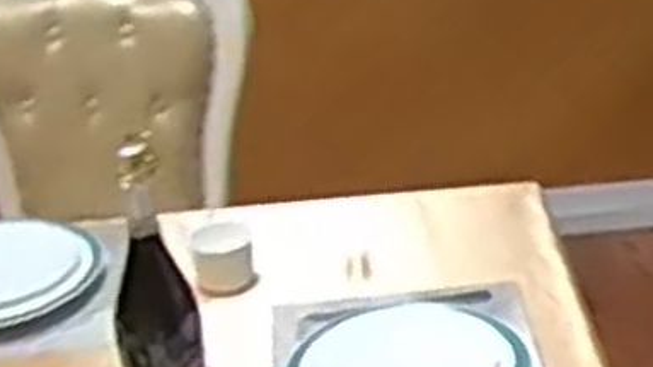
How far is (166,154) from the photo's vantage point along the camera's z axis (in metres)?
2.314

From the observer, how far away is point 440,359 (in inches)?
60.17

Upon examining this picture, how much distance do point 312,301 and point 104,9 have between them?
74.9cm

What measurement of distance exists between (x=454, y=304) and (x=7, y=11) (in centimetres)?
96.0

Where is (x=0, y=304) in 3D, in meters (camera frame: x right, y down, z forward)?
(-0.384, 0.143, 1.655)

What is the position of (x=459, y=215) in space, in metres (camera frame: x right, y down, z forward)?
(0.192, 0.047, 1.933)

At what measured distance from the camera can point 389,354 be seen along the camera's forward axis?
5.145 ft

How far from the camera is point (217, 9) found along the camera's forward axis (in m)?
2.246

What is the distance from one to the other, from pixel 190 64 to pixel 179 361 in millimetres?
885

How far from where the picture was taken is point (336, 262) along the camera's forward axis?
1733 mm

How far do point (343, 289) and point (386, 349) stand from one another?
0.168 metres

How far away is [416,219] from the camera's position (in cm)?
194.3

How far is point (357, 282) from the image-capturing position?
5.656 feet

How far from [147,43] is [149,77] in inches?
2.23

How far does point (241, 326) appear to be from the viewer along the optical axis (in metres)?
1.762

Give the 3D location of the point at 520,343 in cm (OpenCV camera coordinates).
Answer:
(21.9, 18.1, 151.0)

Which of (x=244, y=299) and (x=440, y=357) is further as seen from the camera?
(x=244, y=299)

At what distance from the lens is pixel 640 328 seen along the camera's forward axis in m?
2.584

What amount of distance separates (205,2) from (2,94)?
370 mm
